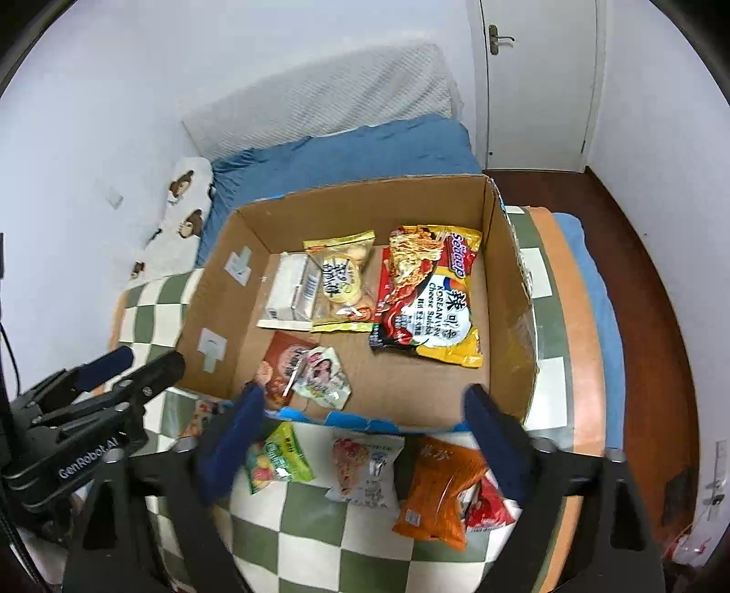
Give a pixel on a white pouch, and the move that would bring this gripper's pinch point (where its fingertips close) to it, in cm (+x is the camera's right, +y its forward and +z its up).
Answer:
(365, 470), offset (0.6, 12.6, -13.2)

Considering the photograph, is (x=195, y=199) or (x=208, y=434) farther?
(x=195, y=199)

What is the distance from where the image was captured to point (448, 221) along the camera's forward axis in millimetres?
319

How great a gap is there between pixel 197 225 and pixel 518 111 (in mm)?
1736

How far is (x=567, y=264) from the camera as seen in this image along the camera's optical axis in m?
0.284

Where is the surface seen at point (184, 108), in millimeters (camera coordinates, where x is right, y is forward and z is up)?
(-951, 1045, 1072)

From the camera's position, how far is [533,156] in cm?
134.5

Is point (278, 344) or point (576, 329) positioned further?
point (278, 344)

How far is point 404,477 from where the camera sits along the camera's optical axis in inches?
9.62

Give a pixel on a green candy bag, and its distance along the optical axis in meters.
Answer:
(273, 460), 0.287 meters

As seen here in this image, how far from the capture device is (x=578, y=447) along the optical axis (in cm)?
19.2

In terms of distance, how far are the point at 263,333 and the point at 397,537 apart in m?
0.301

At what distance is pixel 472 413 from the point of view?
0.319 feet

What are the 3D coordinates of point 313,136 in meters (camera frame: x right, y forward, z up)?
(-0.232, 1.272, 0.867)

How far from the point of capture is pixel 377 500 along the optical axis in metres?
0.241

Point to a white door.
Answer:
[538, 91]

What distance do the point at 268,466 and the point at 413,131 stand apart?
4.249 feet

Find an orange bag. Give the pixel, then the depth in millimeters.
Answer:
(438,484), 212 millimeters

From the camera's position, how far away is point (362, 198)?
1.024 ft

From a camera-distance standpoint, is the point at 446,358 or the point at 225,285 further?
the point at 225,285

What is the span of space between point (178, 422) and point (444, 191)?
0.453 metres
